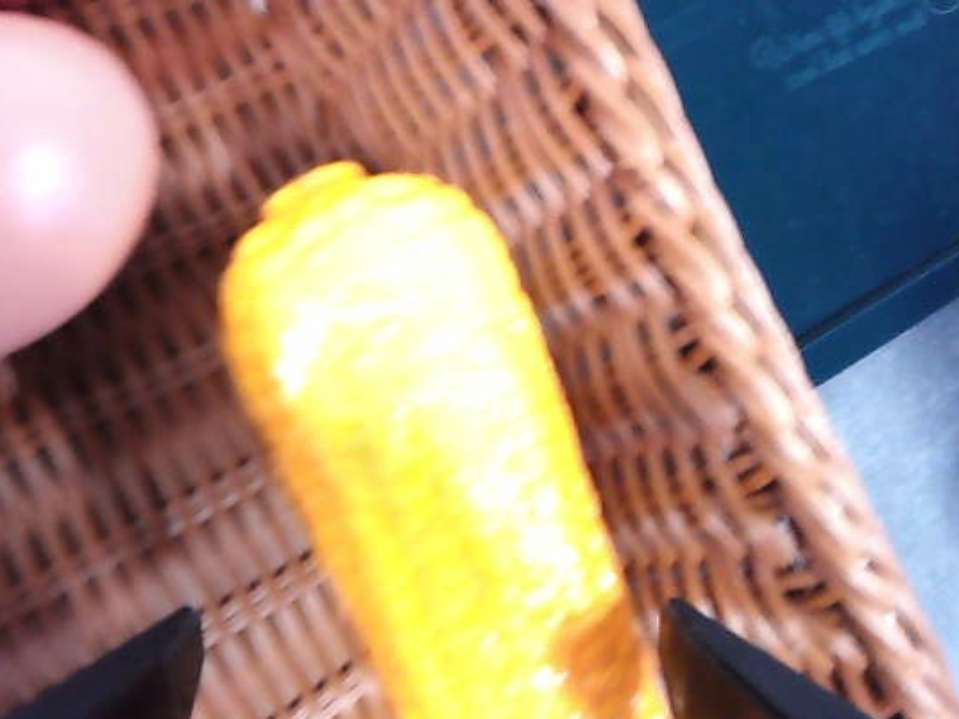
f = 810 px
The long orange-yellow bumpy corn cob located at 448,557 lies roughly 1.3 centimetres from the fingertips.
